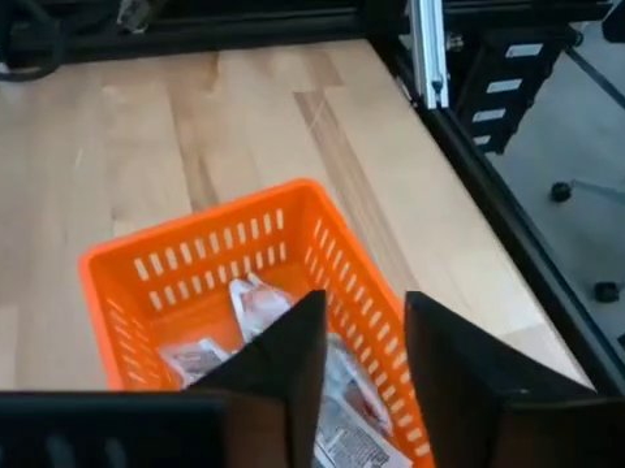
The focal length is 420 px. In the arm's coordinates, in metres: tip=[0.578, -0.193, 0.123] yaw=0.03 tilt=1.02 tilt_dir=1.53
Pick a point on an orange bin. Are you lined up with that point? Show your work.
Orange bin: pixel (188, 239)
Going straight down, the gripper lands at: (325, 429)
Gap right in the image ≈ -0.069 m
Gap up in the image ≈ 0.067 m
Image right, in the arm's axes = (cos(yaw), sin(yaw)) = (cos(0.03), sin(0.03)) = (1.000, 0.030)
Image up, in the arm's axes = (-sin(yaw), cos(yaw)) = (-0.030, 1.000)
Move = gap right × image right + gap up × image up = -0.069 × (1.000, 0.030) + 0.067 × (-0.030, 1.000) = (-0.071, 0.065) m
New position = tip + move = (0.578, -0.193) + (-0.071, 0.065) = (0.507, -0.128) m
Length of the move = √((-0.071)² + 0.065²) = 0.096 m
Lined up (within 0.02 m)? 0.096 ≥ 0.02, so no
